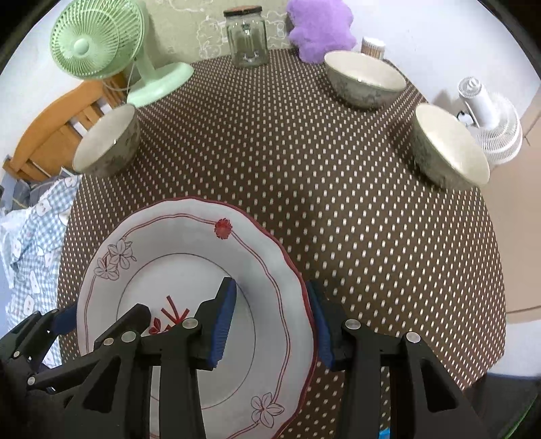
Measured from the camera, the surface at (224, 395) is 9.7cm away.
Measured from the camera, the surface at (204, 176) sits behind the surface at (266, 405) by 15.1cm.
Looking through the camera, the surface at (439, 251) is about 17.9cm away.
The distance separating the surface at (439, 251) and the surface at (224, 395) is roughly 24.9cm.
